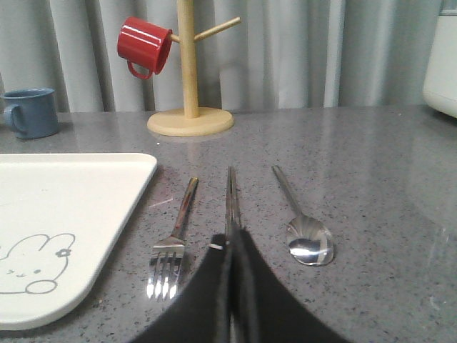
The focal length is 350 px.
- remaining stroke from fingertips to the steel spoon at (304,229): 0.156 m.
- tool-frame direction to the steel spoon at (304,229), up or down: Down.
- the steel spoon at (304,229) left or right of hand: Right.
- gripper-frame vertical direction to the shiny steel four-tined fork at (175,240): Down.
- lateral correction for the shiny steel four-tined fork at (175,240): Left.
